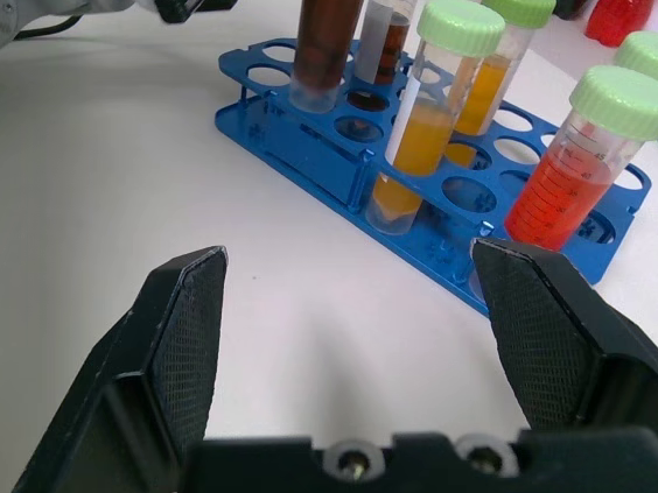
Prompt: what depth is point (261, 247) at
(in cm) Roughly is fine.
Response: 24 cm

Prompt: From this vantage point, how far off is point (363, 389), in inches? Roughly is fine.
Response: 8 in

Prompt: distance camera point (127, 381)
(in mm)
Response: 59 mm

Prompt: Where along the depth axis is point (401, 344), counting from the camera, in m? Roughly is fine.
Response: 0.21 m

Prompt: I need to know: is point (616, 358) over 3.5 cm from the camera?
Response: yes

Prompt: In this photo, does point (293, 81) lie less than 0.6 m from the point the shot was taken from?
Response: yes

